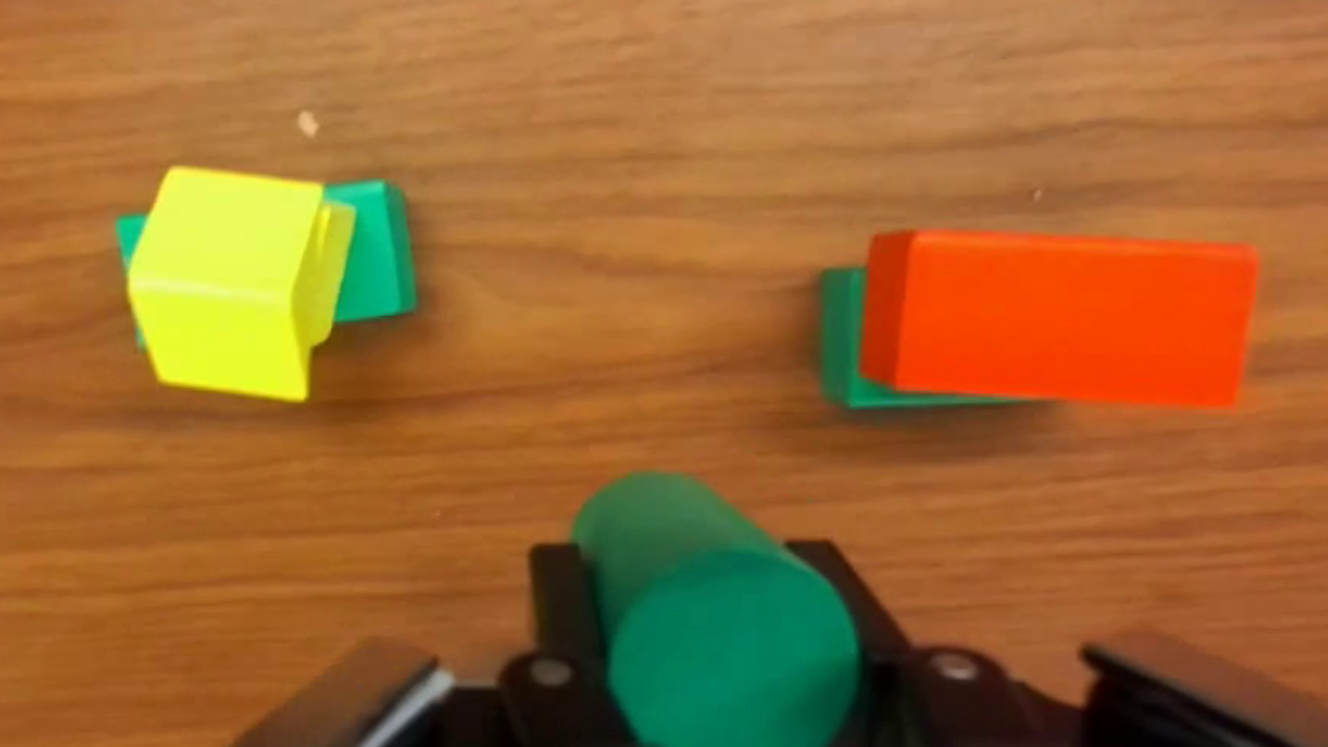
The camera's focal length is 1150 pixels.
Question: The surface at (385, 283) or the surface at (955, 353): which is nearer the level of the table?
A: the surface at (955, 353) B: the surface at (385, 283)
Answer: B

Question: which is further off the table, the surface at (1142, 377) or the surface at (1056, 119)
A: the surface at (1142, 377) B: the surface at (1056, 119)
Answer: A

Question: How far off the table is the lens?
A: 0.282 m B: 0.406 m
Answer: A

